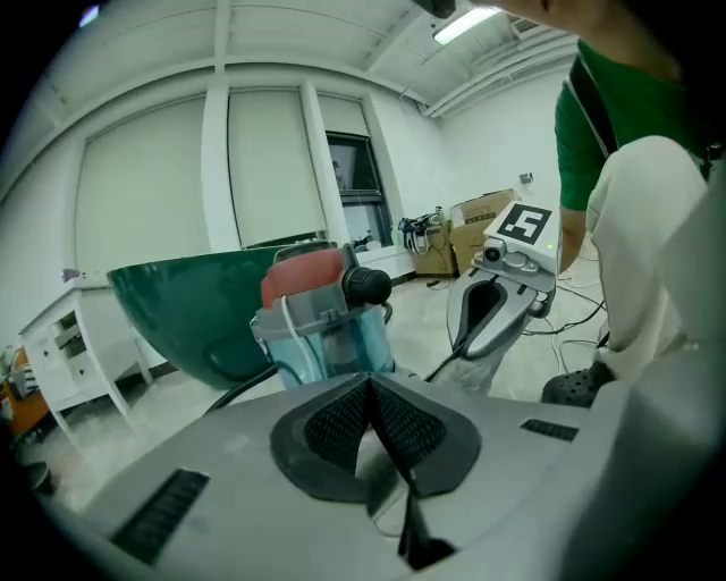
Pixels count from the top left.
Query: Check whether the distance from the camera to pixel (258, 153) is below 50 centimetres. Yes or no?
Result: no
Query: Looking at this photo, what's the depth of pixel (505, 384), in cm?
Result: 39.7 centimetres
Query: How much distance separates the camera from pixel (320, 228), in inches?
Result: 60.2 inches
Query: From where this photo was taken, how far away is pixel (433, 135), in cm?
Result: 213.3 centimetres
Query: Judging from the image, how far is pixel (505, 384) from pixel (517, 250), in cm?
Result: 47.3 centimetres
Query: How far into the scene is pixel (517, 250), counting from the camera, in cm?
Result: 15.9 centimetres
